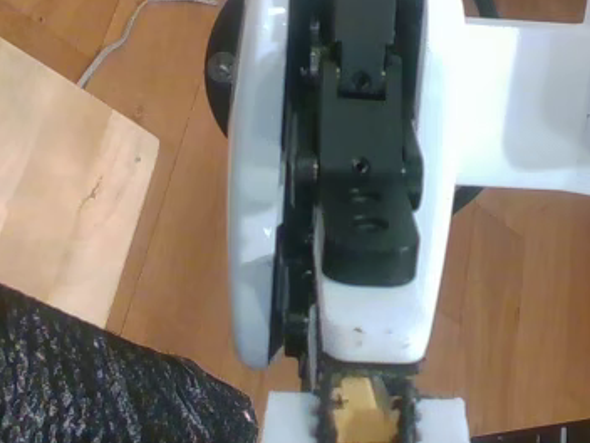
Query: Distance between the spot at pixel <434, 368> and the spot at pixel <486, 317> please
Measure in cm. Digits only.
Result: 22.7
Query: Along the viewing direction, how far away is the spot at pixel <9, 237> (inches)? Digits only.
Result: 26.3
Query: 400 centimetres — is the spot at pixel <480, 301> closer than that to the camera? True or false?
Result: True.
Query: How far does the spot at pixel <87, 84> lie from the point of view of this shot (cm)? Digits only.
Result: 170.6
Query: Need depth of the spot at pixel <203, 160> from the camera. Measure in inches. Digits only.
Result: 72.4
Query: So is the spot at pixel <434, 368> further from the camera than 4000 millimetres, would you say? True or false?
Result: False.
